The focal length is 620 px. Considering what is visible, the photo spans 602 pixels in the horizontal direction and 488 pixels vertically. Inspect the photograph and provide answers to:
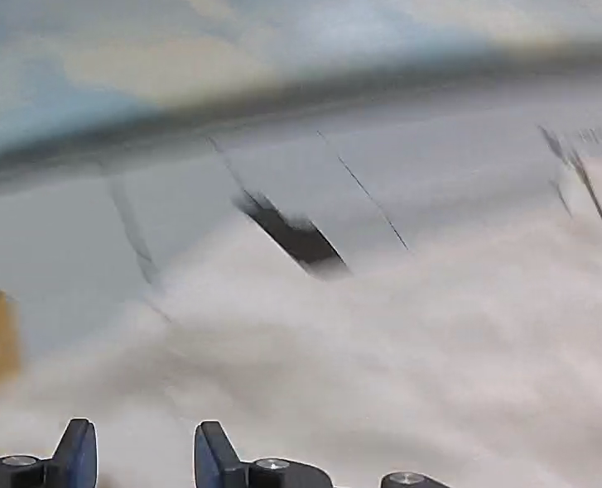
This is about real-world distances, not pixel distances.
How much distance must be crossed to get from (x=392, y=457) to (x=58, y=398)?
0.125 metres

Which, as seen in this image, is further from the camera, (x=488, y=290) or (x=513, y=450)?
(x=488, y=290)

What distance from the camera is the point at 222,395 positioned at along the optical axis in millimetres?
227

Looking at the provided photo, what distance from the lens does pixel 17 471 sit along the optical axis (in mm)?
89

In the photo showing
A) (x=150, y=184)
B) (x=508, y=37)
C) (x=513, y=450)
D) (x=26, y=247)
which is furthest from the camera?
(x=508, y=37)

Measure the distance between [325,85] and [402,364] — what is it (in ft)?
0.672

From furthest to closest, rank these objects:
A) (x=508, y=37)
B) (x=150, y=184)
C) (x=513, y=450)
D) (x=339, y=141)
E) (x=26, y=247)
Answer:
(x=508, y=37)
(x=339, y=141)
(x=150, y=184)
(x=26, y=247)
(x=513, y=450)

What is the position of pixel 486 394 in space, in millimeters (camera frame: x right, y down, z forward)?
(81, 61, 247)

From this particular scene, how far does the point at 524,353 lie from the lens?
265mm

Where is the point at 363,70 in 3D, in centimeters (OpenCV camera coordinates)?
(4.5, -11.5, 40.2)

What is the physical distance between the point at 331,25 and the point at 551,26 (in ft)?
0.707

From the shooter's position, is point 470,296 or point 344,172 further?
point 344,172

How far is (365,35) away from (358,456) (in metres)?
0.314

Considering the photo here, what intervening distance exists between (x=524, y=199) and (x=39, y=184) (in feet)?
0.882

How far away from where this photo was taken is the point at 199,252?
278 mm

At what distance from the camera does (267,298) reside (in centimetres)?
26.2

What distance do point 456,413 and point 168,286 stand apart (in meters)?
0.133

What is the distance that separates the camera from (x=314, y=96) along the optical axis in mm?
386

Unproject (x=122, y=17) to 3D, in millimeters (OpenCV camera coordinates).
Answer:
(-122, -168, 416)

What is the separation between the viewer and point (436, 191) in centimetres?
33.4

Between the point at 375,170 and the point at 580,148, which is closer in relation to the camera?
the point at 375,170

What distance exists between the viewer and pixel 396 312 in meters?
0.271

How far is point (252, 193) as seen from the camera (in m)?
0.313
